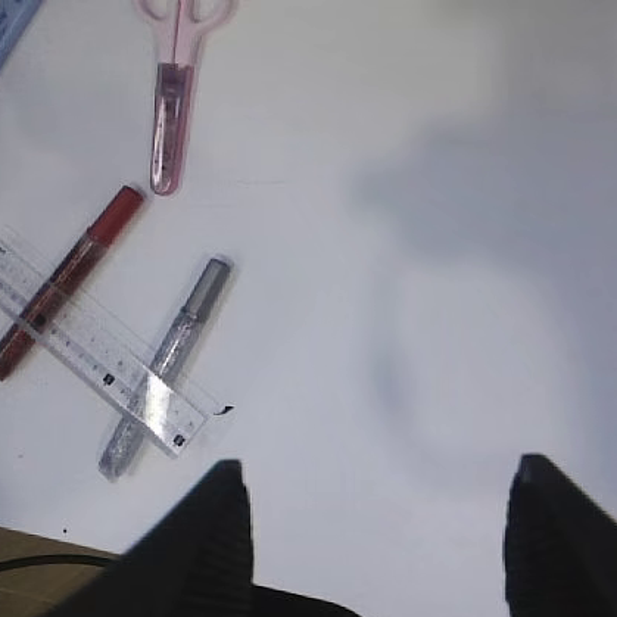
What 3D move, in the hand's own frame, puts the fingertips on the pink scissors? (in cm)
9.8 cm to the left; 5.6 cm up; 32.0 cm forward

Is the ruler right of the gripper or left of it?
left

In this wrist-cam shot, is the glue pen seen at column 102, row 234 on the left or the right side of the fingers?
left

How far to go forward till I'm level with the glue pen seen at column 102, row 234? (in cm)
about 27.5 cm

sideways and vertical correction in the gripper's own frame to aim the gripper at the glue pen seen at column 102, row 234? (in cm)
13.9 cm to the left; 4.2 cm down

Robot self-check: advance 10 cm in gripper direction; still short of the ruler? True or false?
true

